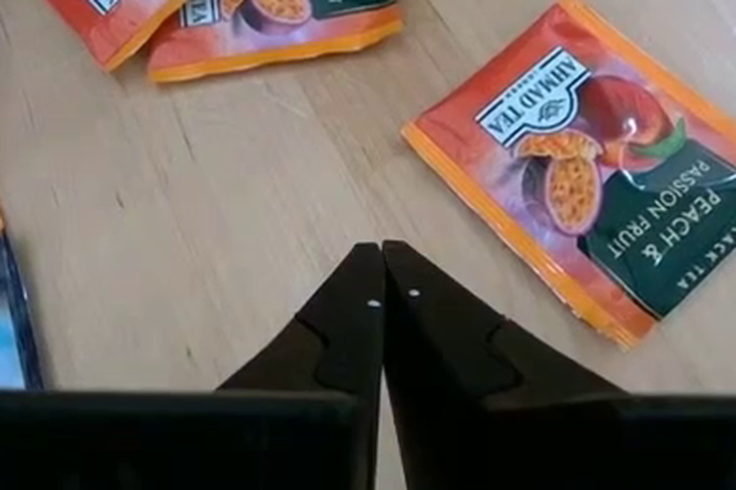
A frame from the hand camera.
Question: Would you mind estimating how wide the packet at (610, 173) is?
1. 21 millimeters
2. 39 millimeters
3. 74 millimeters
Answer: 3. 74 millimeters

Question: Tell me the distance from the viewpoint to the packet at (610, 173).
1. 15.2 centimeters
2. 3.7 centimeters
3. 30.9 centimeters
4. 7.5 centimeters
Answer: 1. 15.2 centimeters

